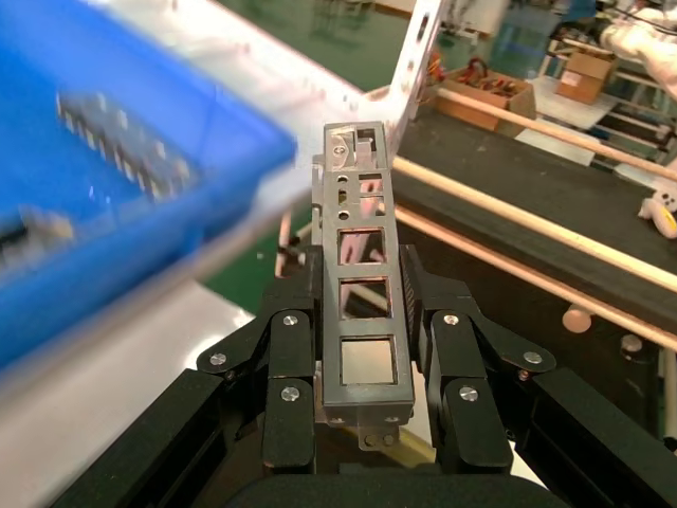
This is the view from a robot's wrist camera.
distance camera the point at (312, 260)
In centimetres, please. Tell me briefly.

Approximately 15.2 centimetres.

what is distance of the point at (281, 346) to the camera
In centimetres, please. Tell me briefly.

11.1 centimetres.

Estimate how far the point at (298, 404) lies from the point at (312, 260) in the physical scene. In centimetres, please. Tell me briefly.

roughly 6.5 centimetres

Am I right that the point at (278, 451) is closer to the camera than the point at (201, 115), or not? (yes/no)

Yes.

